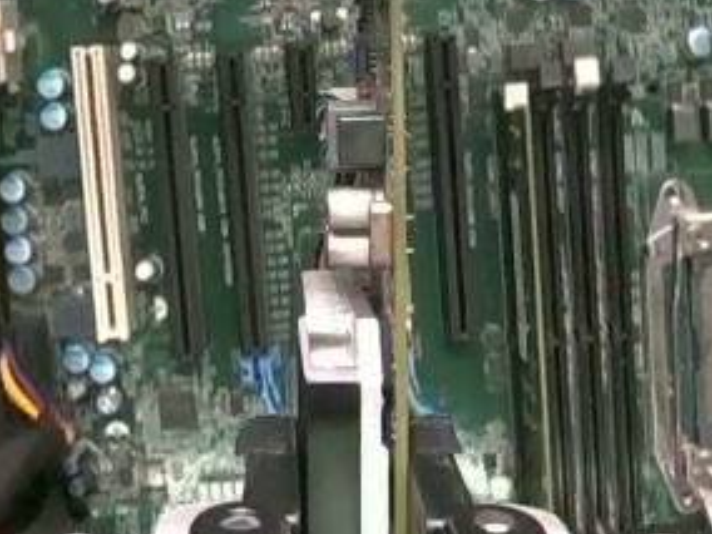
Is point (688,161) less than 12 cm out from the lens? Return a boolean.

False

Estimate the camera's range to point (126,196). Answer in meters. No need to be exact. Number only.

0.30

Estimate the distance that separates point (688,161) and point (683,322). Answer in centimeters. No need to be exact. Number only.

5

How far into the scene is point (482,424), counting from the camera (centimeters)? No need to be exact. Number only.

32

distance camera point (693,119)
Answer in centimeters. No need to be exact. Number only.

29

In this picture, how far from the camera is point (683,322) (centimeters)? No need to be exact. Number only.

31

